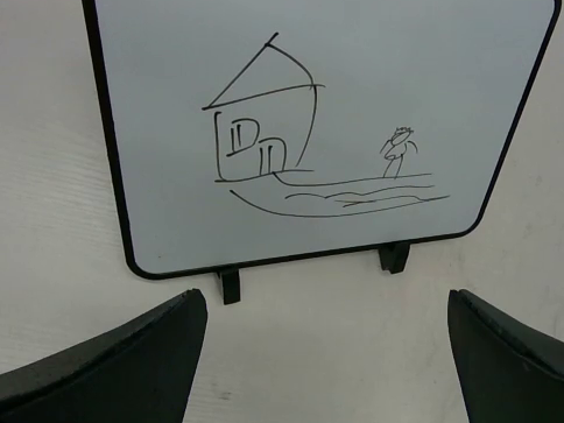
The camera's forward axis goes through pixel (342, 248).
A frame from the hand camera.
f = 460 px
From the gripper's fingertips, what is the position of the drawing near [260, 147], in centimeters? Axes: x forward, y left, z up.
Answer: (14.6, 4.8, 8.2)
